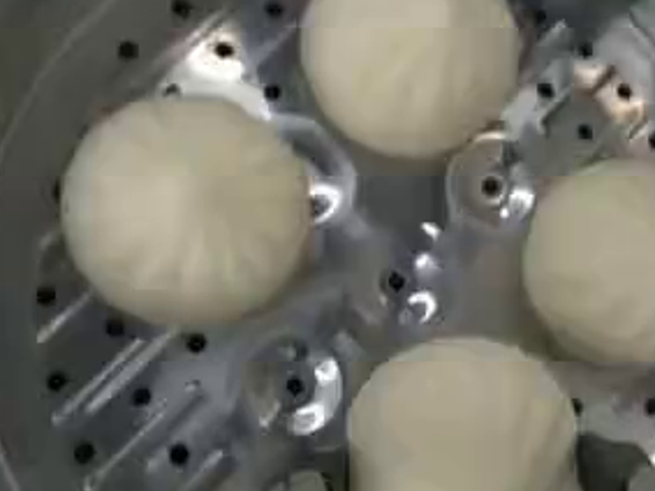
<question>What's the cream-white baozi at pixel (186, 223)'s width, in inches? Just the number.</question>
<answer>2.8</answer>
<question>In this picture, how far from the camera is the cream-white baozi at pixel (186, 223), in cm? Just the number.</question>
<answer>21.1</answer>
